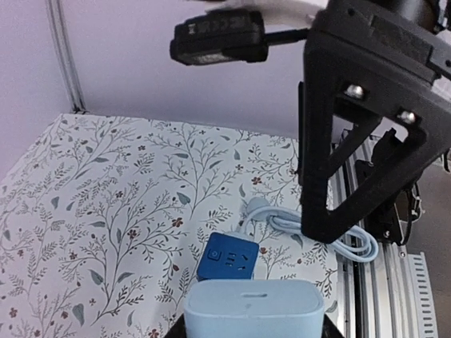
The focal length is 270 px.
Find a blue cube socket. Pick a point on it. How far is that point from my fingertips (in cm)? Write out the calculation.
Where the fingertips would meet: pixel (254, 328), depth ≈ 9.3 cm
Blue cube socket: pixel (229, 257), depth ≈ 29.5 cm
Forward = object depth - fingertip depth = 29.5 - 9.3 = 20.2 cm
Right of the fingertips ≈ -2.7 cm
Down from the fingertips ≈ 2.5 cm
Total distance = √(forward² + right² + down²) = √(20.2² + (-2.7)² + 2.5²) = 20.5 cm
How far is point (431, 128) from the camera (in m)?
0.080
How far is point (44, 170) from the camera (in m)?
0.463
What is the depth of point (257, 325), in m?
0.067
